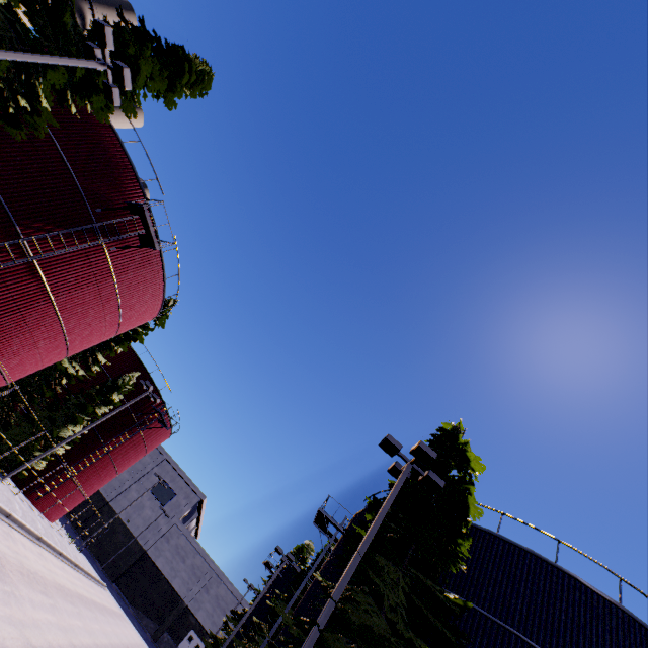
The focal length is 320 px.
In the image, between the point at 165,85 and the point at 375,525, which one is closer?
the point at 375,525

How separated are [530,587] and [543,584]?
0.54 meters

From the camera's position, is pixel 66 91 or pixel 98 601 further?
pixel 98 601

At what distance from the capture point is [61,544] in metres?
27.8

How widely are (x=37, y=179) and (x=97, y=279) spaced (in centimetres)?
525

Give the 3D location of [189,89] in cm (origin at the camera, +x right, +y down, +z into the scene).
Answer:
(-732, -1278, 1767)

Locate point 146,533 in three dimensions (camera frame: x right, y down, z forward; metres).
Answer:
(-28.42, 33.44, 51.81)

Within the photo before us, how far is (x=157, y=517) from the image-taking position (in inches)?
2068

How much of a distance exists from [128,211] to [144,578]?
5959 centimetres

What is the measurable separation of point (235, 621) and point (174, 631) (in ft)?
74.2

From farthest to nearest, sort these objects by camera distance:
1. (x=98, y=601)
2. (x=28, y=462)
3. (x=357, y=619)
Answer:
(x=98, y=601) → (x=28, y=462) → (x=357, y=619)

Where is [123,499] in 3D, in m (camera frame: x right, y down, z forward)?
(-33.36, 29.16, 53.78)

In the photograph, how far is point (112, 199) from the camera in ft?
57.1

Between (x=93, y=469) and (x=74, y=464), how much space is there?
2.40 metres

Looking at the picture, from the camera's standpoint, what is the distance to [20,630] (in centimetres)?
897

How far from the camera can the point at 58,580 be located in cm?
1739

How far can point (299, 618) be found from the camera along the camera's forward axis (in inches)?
315

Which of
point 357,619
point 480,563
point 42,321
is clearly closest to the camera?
point 357,619

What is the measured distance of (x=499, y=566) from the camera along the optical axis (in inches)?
500

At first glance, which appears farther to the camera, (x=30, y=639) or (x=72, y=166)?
(x=72, y=166)

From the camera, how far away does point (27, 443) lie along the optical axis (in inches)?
882

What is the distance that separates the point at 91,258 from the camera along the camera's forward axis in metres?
17.3

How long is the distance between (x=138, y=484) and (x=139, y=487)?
0.57 metres
